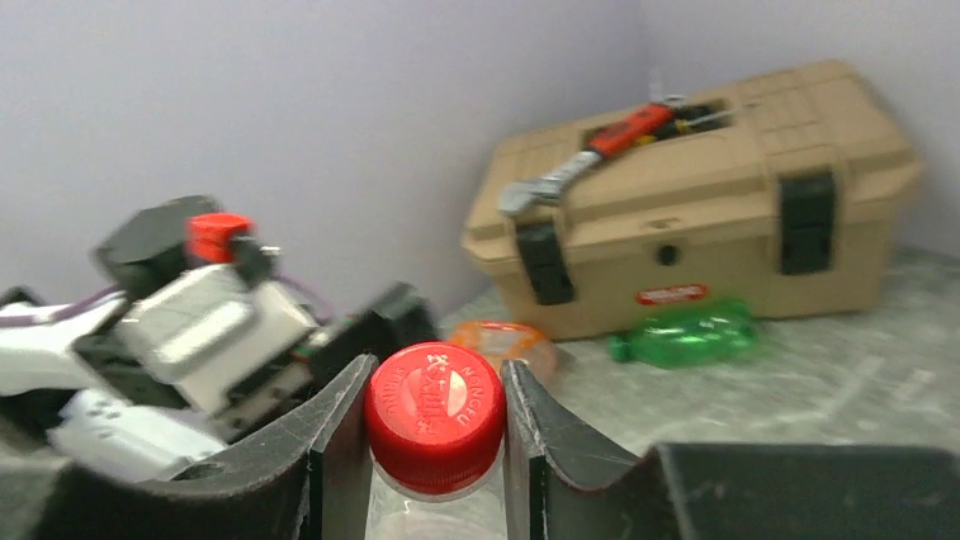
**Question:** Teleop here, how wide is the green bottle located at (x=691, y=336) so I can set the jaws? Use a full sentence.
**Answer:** To grasp the green bottle located at (x=691, y=336), the gripper must open about 65 mm.

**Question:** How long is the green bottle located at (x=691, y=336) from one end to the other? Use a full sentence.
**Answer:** The estimated length of the green bottle located at (x=691, y=336) is 160 mm.

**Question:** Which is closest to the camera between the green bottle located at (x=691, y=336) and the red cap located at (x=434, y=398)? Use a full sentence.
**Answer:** Looking at the green bottle located at (x=691, y=336) and the red cap located at (x=434, y=398), the camera sits closer to the red cap.

